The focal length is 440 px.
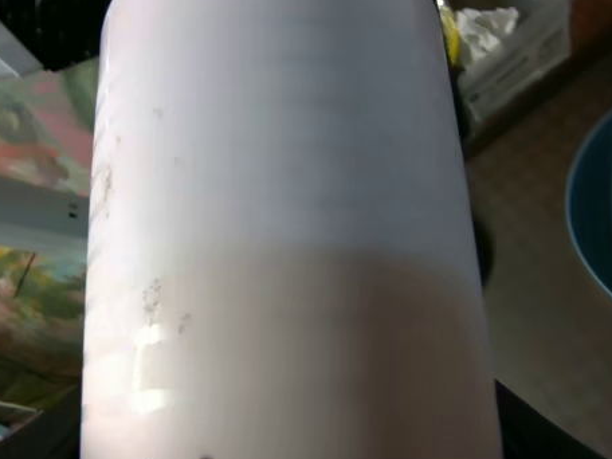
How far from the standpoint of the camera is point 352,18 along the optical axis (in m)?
0.06

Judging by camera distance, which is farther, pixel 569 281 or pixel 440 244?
pixel 569 281

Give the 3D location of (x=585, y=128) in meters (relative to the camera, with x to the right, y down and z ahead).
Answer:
(0.239, -0.087, 0.386)

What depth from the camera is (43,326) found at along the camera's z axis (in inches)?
57.02

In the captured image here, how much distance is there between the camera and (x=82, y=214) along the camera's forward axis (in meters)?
0.41

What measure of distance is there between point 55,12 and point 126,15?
0.16 meters

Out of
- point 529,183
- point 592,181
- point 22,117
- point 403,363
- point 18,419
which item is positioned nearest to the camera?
point 403,363

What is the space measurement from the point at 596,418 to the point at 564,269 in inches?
4.40

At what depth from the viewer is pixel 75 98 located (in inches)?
35.39

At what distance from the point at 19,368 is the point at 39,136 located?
3.098ft

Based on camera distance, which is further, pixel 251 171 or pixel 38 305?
pixel 38 305

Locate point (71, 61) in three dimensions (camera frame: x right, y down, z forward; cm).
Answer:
(-12.0, -8.6, 21.4)

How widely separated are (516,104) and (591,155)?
0.316 feet

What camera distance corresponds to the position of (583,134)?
0.39 meters

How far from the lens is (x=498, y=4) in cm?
43.8

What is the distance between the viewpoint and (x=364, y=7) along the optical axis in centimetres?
6.3

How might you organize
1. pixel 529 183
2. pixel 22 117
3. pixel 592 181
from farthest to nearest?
pixel 22 117 > pixel 529 183 > pixel 592 181

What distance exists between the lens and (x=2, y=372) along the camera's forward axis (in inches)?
54.27

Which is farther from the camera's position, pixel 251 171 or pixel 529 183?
pixel 529 183

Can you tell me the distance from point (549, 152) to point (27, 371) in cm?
169.7

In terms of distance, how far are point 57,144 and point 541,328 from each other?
1.00 m

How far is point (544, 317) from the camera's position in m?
0.37

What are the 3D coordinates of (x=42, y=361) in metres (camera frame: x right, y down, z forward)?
(-0.965, 0.484, 1.528)
